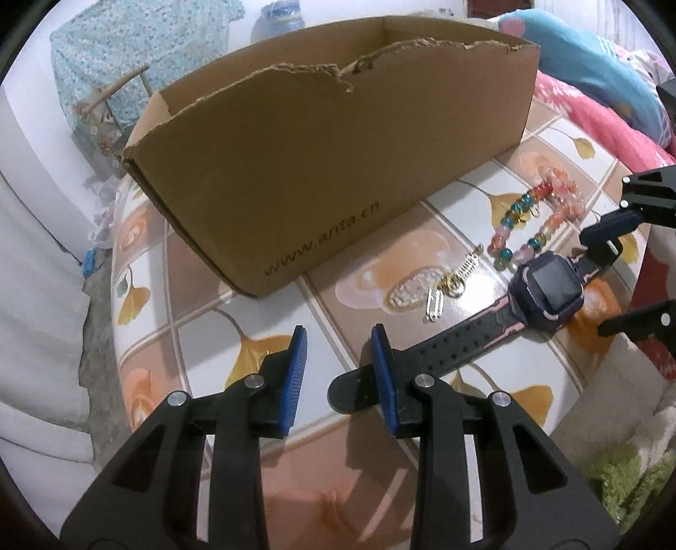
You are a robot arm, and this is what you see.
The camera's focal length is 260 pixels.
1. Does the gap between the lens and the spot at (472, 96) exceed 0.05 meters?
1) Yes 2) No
1)
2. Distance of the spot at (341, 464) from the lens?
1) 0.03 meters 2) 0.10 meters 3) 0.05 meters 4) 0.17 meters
2)
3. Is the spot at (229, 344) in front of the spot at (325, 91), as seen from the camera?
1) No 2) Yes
1)
